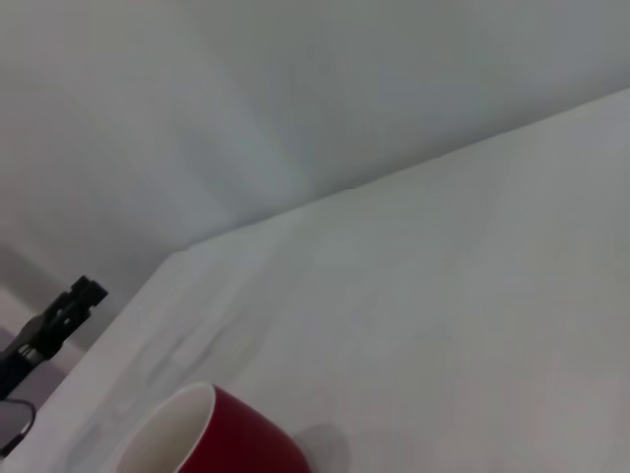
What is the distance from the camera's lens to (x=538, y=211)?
1.289 ft

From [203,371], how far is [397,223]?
0.227m

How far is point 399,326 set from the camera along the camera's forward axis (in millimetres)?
402

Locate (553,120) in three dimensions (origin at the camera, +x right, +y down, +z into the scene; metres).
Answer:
(0.181, -0.091, 0.469)

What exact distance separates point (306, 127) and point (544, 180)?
0.282m

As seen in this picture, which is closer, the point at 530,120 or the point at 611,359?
the point at 611,359

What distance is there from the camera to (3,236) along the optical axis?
108.9 cm

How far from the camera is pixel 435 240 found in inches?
17.73

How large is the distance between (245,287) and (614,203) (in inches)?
15.36

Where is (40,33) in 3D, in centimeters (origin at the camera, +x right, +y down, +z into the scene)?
(-31.8, -23.2, 68.1)

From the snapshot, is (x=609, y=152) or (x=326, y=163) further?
(x=326, y=163)

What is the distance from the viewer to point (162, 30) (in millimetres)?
606

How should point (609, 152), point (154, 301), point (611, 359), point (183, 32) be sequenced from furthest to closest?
point (154, 301), point (183, 32), point (609, 152), point (611, 359)

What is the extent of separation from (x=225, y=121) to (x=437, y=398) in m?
0.435

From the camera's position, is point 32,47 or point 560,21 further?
point 32,47

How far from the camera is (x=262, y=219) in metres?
0.770

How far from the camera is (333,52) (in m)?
0.547

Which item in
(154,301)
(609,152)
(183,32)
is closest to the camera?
(609,152)

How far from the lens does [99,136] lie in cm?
77.7

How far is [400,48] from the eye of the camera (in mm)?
519

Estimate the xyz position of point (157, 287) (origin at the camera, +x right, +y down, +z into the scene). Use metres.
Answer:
(-0.239, 0.072, 0.867)

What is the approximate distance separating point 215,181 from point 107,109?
0.504 ft

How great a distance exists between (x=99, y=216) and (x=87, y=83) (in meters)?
0.264
